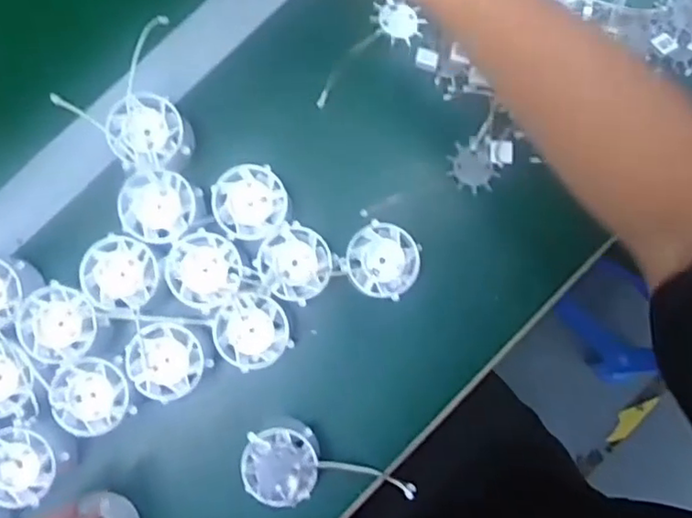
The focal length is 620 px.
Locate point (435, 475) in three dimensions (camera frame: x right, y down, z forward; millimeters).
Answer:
(95, 229, 656)

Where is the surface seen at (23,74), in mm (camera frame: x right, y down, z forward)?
(-278, -160, 559)

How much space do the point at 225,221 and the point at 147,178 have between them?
0.191ft

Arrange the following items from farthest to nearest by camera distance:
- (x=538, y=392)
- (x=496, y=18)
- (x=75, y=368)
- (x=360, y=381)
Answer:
(x=538, y=392) → (x=360, y=381) → (x=75, y=368) → (x=496, y=18)

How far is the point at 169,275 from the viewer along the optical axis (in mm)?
420

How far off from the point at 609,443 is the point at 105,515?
3.220 ft

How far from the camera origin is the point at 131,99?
425 mm

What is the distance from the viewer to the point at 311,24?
17.90 inches

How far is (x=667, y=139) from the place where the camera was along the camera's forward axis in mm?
310

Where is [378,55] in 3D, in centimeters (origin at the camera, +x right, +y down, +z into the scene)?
(2.4, -14.9, 45.4)

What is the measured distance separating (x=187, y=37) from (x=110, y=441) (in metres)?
0.296

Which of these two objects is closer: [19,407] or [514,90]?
[514,90]

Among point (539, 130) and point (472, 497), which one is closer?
point (539, 130)

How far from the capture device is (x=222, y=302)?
1.391 feet

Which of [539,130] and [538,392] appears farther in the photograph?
[538,392]

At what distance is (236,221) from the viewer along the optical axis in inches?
16.87

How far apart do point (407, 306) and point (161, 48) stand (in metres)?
0.260

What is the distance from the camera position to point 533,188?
0.452m

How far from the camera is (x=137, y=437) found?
0.469 metres

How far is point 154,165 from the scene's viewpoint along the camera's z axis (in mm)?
425

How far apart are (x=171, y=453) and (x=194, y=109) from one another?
0.852 ft

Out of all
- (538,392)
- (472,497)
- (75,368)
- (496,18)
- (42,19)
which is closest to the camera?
(496,18)

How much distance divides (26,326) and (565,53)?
1.205 ft
